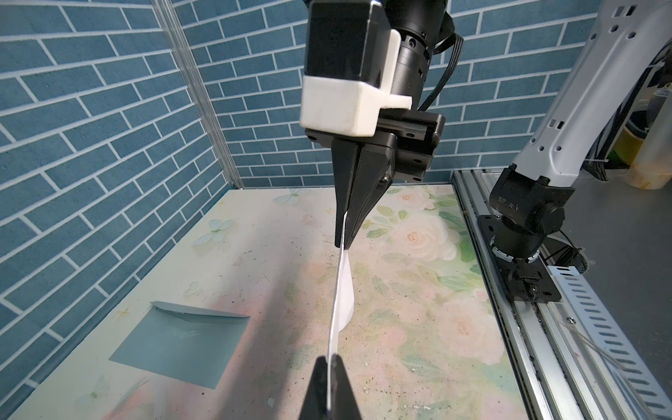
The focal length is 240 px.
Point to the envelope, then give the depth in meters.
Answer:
[182,338], 0.412 meters

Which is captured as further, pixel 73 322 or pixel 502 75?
pixel 502 75

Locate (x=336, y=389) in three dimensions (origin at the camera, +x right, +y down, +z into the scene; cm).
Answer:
(0.3, 4.6, 7.3)

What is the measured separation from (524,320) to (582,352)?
0.063 metres

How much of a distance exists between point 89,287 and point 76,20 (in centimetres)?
47.5

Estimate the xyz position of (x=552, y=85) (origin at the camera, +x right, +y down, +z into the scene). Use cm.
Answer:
(49.9, -29.7, 52.1)

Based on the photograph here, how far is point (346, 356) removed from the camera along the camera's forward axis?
1.136 ft

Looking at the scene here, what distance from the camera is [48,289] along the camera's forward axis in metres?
0.414

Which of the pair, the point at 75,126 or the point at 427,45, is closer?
the point at 427,45

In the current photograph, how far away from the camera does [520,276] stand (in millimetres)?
379

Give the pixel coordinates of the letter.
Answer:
[338,291]

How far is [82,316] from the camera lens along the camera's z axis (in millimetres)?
463

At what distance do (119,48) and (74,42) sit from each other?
0.081 metres

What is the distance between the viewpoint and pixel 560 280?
0.384 m

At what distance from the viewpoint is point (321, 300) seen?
0.426 meters

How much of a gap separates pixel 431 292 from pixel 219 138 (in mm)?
747

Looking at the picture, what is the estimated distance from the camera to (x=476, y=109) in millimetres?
579

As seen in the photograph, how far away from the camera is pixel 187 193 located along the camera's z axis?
690mm

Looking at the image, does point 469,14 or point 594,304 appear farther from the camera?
point 469,14
